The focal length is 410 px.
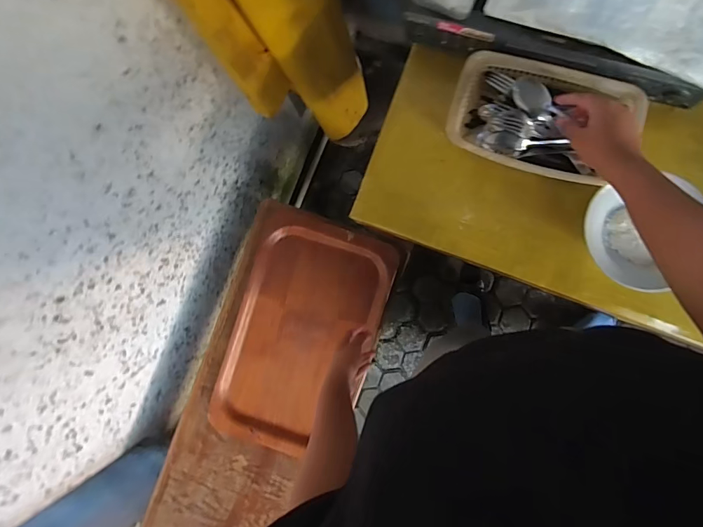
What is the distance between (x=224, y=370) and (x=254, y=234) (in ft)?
1.044

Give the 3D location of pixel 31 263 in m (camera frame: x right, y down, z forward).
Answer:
(-0.452, -0.003, 0.625)

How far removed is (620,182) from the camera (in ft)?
1.415

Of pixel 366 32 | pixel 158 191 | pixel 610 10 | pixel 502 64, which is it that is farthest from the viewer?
pixel 366 32

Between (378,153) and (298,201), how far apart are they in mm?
881

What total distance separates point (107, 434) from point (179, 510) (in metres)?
0.243

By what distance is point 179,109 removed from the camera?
30.08 inches

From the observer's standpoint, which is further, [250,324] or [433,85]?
[250,324]

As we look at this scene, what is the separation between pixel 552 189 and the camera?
1.885 ft

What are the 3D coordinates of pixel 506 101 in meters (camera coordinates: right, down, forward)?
(0.230, -0.240, 0.574)

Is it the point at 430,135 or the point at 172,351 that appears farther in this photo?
the point at 172,351

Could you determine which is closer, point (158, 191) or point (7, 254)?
point (7, 254)

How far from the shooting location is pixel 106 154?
657 mm

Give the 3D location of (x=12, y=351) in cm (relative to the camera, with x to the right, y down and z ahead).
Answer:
(-49.9, 12.7, 66.1)

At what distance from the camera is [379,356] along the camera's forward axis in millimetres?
1445

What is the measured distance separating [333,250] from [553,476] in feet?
2.005

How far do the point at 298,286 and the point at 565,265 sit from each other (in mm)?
562

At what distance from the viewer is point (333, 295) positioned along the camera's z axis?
938 millimetres

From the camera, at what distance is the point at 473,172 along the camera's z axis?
0.618 m

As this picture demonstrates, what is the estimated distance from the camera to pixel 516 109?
56.9 cm

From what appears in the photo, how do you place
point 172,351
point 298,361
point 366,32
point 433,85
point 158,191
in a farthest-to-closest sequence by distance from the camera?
point 366,32 > point 172,351 > point 298,361 > point 158,191 > point 433,85

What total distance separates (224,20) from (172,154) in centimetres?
26.9

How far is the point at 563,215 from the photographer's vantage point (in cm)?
57.4
